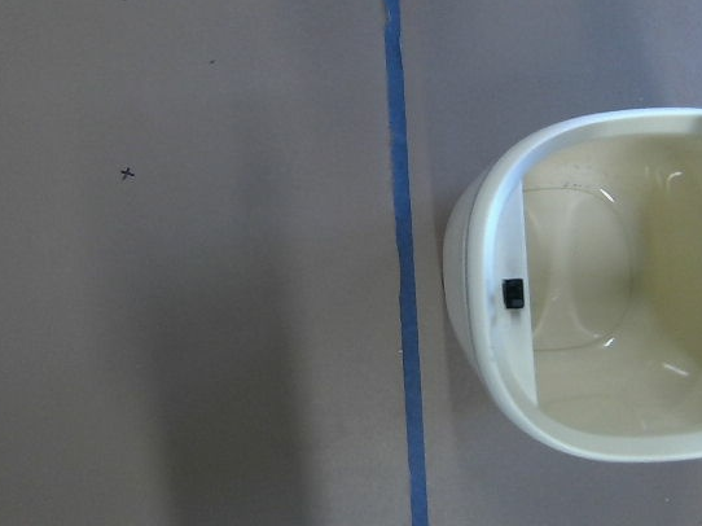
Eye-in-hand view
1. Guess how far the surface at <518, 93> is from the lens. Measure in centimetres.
36.1 centimetres
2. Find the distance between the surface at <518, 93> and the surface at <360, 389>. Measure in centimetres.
20.5 centimetres
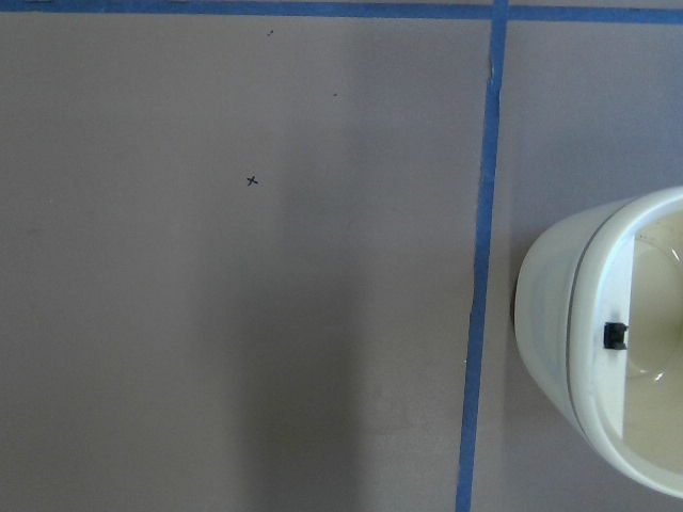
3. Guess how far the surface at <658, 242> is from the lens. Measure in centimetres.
33.4 centimetres
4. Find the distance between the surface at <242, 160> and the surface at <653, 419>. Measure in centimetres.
32.3 centimetres
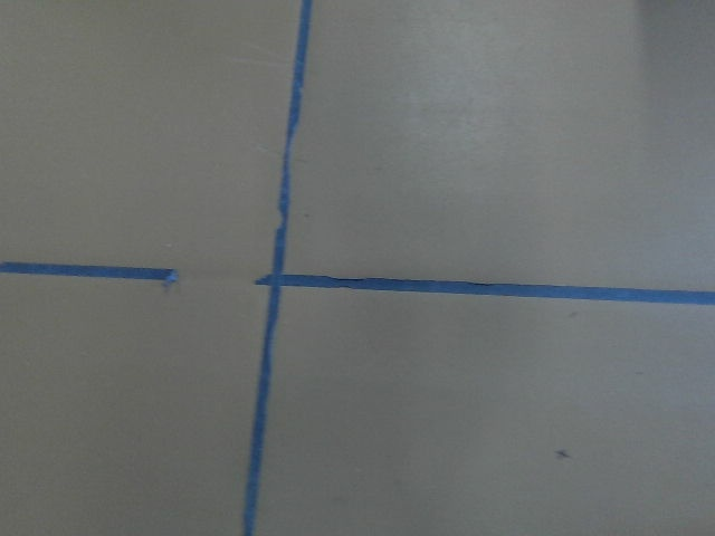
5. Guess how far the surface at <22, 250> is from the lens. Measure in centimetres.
46.7 centimetres
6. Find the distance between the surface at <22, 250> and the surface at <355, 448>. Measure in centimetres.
34.6 centimetres
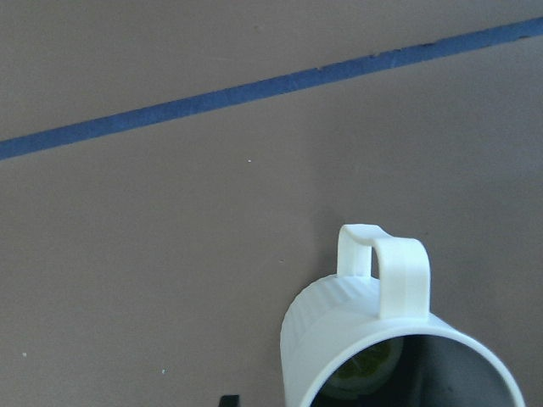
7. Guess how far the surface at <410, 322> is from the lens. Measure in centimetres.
14.4 centimetres
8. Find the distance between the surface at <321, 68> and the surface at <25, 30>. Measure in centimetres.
16.3 centimetres
